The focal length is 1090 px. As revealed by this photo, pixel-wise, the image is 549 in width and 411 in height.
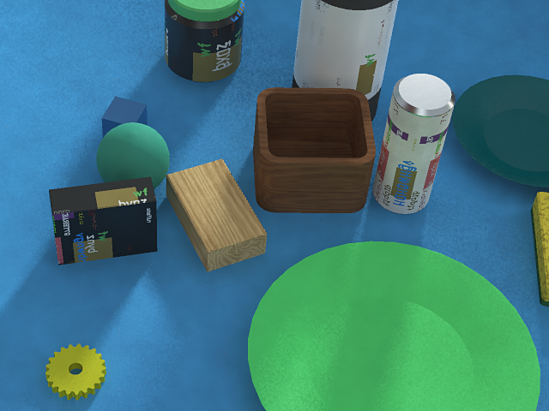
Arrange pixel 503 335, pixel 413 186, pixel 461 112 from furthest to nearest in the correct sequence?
pixel 461 112 → pixel 413 186 → pixel 503 335

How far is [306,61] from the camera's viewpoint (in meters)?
1.032

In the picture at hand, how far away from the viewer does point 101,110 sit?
1079 millimetres

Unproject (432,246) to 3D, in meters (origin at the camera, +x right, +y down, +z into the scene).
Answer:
(0.143, 0.037, 0.994)

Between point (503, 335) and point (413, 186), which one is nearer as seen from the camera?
point (503, 335)

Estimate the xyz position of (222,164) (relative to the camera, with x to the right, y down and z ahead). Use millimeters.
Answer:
(-48, -37, 1001)

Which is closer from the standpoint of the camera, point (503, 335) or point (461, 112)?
point (503, 335)

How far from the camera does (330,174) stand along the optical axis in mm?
971

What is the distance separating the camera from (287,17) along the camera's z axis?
119.6 centimetres

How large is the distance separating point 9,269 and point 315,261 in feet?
0.870

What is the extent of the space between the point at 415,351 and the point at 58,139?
1.311ft

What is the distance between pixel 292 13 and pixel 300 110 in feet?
0.675

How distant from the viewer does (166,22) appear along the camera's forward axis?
108.2 centimetres

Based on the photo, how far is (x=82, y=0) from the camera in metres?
1.191

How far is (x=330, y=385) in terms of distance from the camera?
883 mm

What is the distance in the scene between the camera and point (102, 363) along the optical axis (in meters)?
0.876

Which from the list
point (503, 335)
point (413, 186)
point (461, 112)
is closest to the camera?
point (503, 335)

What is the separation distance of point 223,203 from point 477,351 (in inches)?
9.99

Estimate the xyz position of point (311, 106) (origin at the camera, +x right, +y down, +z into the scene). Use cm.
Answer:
(3.5, -9.4, 103.3)

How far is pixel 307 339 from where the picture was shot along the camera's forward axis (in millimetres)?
910

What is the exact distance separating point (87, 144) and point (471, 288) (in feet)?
1.272

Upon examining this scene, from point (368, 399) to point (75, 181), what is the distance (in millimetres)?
345
